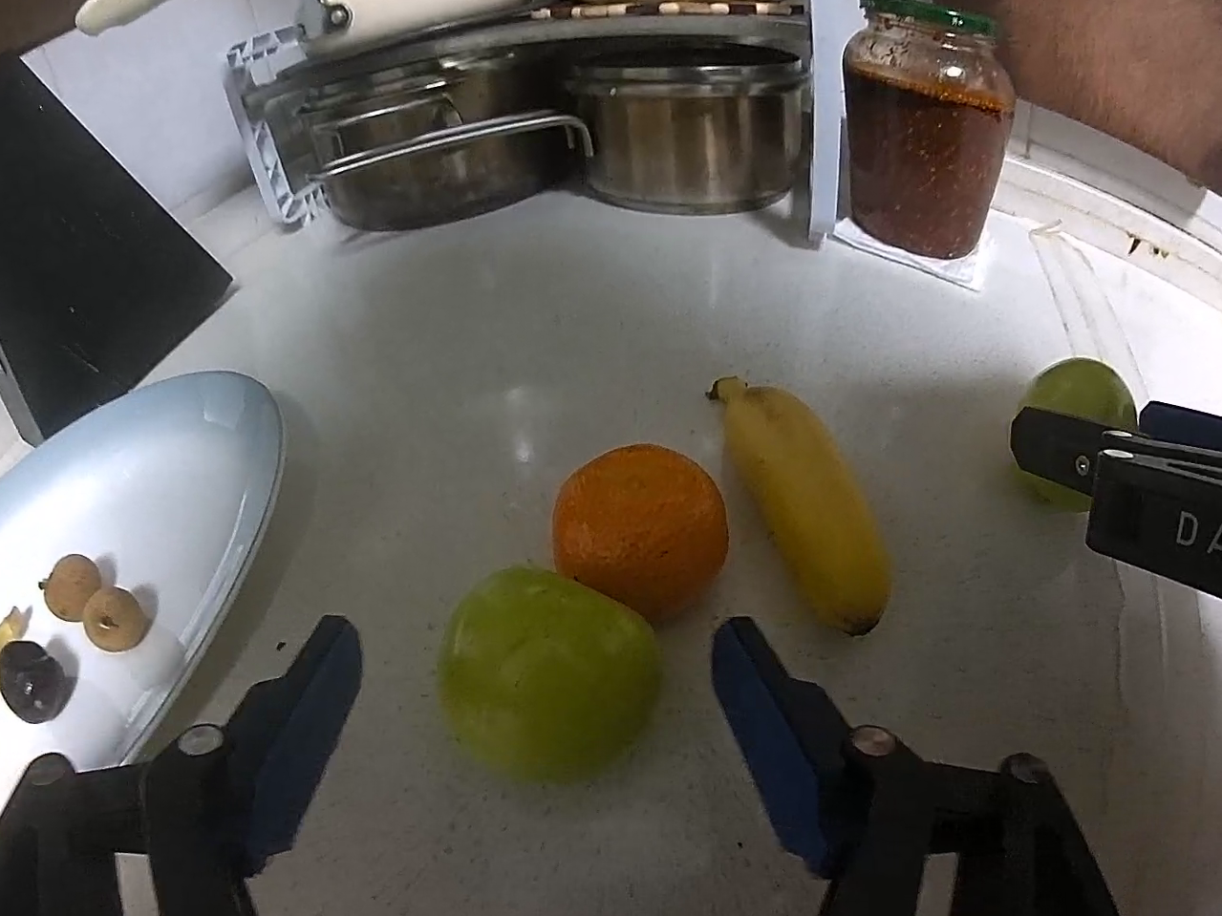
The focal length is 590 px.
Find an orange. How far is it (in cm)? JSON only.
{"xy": [639, 529], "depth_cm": 13.5}
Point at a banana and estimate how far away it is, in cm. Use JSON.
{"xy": [809, 505], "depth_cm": 14.1}
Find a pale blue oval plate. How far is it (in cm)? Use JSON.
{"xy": [160, 453], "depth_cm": 23.2}
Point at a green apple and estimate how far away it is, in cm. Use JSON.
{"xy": [546, 672], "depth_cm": 10.3}
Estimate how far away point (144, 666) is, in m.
0.156
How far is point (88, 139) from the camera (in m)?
0.215
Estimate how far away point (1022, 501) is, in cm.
15.0
